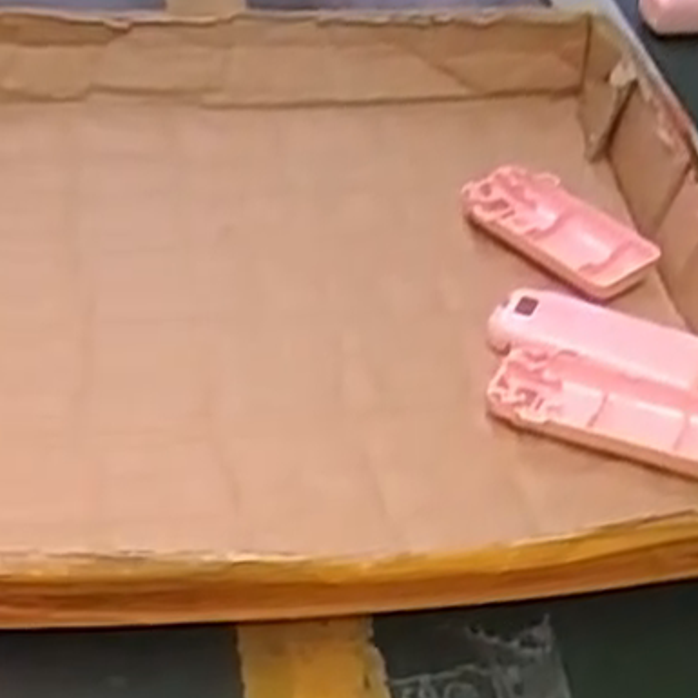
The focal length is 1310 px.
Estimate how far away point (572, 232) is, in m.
0.619
